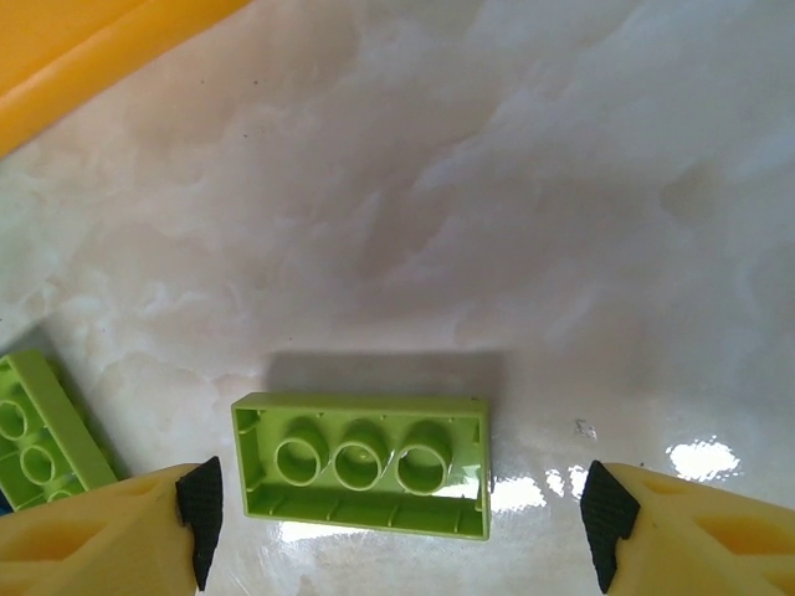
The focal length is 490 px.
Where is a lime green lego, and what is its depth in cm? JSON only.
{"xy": [399, 465], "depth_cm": 12.2}
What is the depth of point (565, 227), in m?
0.111
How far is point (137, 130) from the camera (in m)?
0.135
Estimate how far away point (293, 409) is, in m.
0.125
